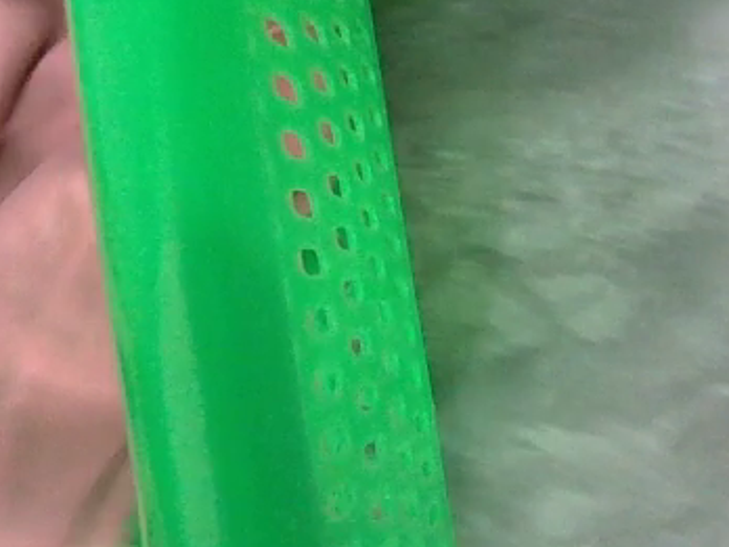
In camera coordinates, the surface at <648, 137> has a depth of 0.141 meters.
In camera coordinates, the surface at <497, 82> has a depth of 0.153 meters.
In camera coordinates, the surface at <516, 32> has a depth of 0.151 meters.
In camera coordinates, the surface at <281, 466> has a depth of 0.056 meters.
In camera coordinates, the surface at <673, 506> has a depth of 0.142 meters.
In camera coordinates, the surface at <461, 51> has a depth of 0.156 meters.
